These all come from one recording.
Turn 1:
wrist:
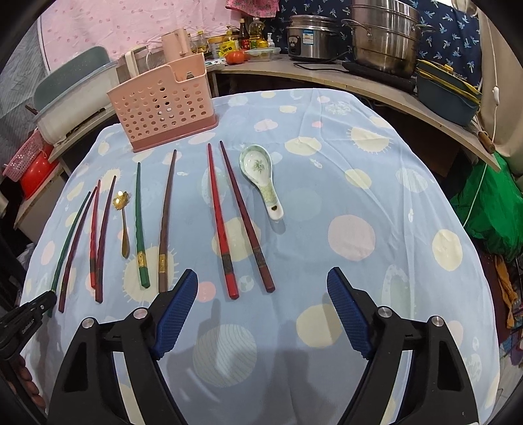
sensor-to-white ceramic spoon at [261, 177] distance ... 22.8 cm
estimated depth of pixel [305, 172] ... 22.8 cm
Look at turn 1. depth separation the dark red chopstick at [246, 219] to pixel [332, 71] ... 37.6 cm
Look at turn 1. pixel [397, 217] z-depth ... 17.5 cm
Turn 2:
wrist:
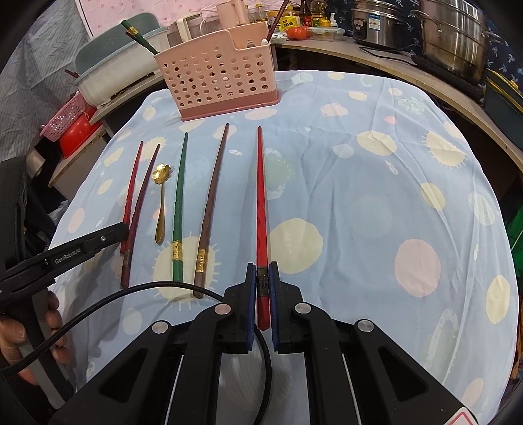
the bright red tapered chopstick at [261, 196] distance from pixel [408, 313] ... 15.8 cm
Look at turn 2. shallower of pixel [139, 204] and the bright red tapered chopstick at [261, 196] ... The bright red tapered chopstick at [261, 196]
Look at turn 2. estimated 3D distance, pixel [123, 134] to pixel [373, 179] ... 50.1 cm
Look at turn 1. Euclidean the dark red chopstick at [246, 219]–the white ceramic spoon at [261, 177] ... 6.1 cm
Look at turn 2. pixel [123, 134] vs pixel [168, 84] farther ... Pixel [123, 134]
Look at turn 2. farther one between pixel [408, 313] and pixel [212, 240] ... Pixel [212, 240]
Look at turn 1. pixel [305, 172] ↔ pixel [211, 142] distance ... 16.5 cm
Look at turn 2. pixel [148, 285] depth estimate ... 15.0 cm
